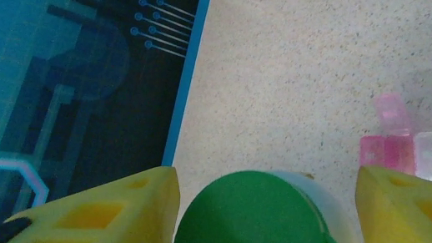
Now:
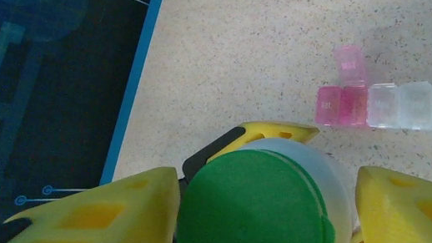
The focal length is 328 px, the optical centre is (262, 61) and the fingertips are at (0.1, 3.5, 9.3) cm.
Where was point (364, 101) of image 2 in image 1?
[411, 151]
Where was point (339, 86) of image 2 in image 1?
[382, 135]
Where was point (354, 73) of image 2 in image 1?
[397, 120]
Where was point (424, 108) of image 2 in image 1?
out of view
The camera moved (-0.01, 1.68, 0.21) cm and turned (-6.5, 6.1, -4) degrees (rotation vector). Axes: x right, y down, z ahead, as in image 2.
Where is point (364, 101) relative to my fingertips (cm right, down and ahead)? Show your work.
In image 1: (411, 151)
Lens distortion: small
With the camera's turn undone = (411, 151) rotated by (6.5, -6.1, 4) degrees = (363, 118)
Disparity in y = 118 - 101 = 17 px
Pixels from centre = 118 - 61 = 57 px
Depth = (focal length × move down - pixels from centre × move ahead) / disparity = (328 × 1.68 - 57 × 0.21) / 17 = (551.04 - 11.97) / 17 = 539.07 / 17 = 31.7 cm
Right of the camera ≈ 10.0 cm
Down from the camera ≈ 3.8 cm
Offset = (right, down, depth) - fingertips = (10.0, 3.8, 31.7) - (0.1, 3.5, 9.3) = (9.9, 0.3, 22.4) cm
Between the fingers? no
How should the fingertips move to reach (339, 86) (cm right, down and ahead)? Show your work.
In image 1: (382, 135)
Lens distortion: small
With the camera's turn undone = (382, 135) rotated by (6.5, -6.1, 4) degrees = (338, 102)
Disparity in y = 102 - 86 = 16 px
Pixels from centre = 102 - 61 = 41 px
Depth = (focal length × move down - pixels from centre × move ahead) / disparity = (328 × 1.68 - 41 × 0.21) / 16 = (551.04 - 8.61) / 16 = 542.43 / 16 = 33.9 cm
Right of the camera = (x - centre x) × depth / focal length = (339 - 262) × 33.9 / 328 = 8.0 cm
Down from the camera = (y - centre y) × depth / focal length = (86 - 61) × 33.9 / 328 = 2.6 cm
Offset = (right, down, depth) - fingertips = (8.0, 2.6, 33.9) - (0.1, 3.5, 9.3) = (7.9, -0.9, 24.6) cm
Between the fingers? no
